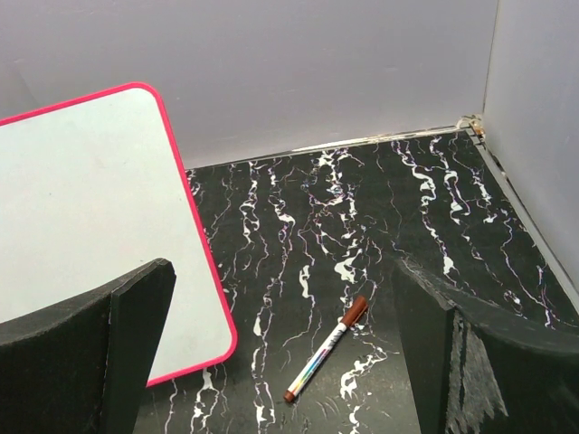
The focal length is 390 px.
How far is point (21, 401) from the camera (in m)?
0.068
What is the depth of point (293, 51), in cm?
64.1
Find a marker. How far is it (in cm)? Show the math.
Pixel: (359, 306)
Edge pixels: (287, 401), (365, 298)
Span in the image = √((365 − 287)² + (401 − 298)²) = 129 px
Real span ≈ 14.0 cm
Depth = focal length × real span ÷ span in the image = 390 × 14.0 ÷ 129 = 42.3 cm
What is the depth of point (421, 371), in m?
0.117
